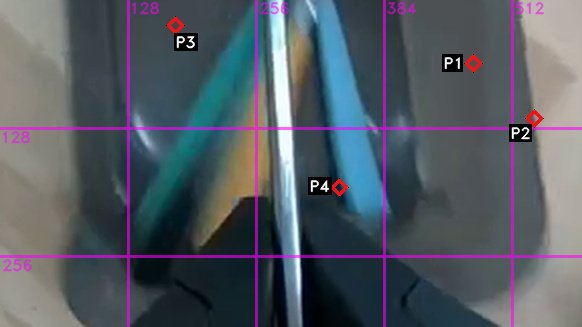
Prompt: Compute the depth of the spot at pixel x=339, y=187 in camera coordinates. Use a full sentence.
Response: As far as I can tell, the spot at pixel x=339, y=187 is 26.6 cm from the camera.

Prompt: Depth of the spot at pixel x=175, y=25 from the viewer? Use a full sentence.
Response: The range from the camera to the spot at pixel x=175, y=25 is 26.6 cm.

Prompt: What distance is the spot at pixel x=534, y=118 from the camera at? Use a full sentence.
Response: The spot at pixel x=534, y=118 has a depth from the camera of 28.4 cm.

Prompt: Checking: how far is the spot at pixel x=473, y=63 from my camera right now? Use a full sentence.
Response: Along the camera's viewing axis, the spot at pixel x=473, y=63 is 28.1 cm out.

